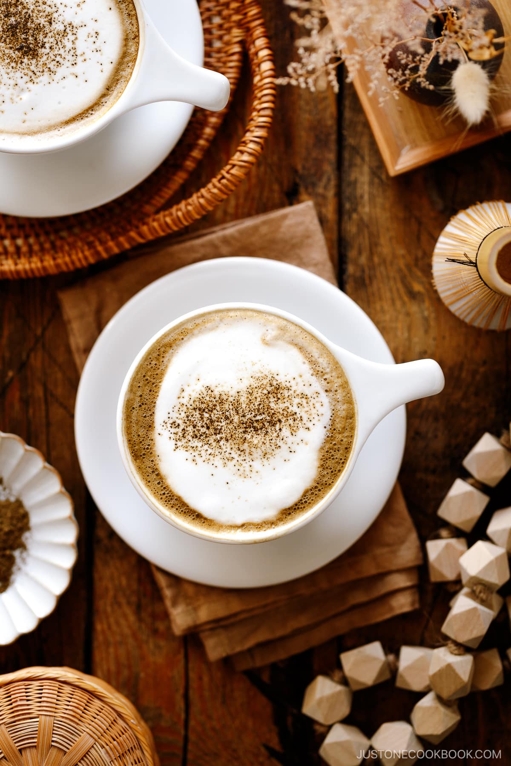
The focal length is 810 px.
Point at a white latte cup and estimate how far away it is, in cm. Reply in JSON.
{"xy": [367, 404], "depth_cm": 33.5}
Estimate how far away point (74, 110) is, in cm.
34.1
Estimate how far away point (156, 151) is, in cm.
36.3
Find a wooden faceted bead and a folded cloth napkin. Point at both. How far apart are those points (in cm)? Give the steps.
Wooden faceted bead: at (366, 666), depth ≈ 41.0 cm
Folded cloth napkin: at (323, 589), depth ≈ 41.1 cm
Gap across the image ≈ 4.4 cm
Depth gap = 41.1 − 41.0 = 0.1 cm
Straight-line distance = √(gap across the image² + depth gap²) = √(4.4² + 0.1²) = 4.4 cm
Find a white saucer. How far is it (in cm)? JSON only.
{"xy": [107, 453], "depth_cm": 37.6}
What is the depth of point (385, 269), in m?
0.429
